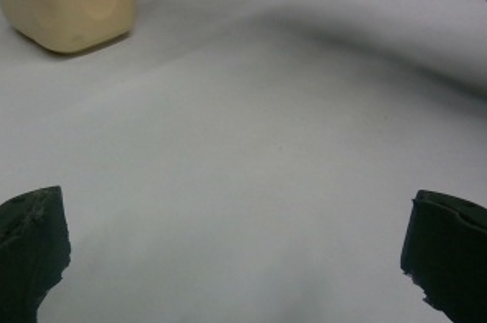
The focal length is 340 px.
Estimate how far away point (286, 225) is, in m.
0.177
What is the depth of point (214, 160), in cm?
20.1
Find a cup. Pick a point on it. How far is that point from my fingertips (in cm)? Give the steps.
Where the fingertips would meet: at (231, 211), depth ≈ 11.4 cm
Cup: at (69, 24), depth ≈ 23.3 cm
Forward = object depth - fingertip depth = 23.3 - 11.4 = 11.9 cm
Right of the fingertips ≈ -10.1 cm
Down from the fingertips ≈ -12.1 cm
Total distance = √(forward² + right² + down²) = √(11.9² + (-10.1)² + (-12.1)²) = 19.7 cm
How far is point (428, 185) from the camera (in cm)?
20.7
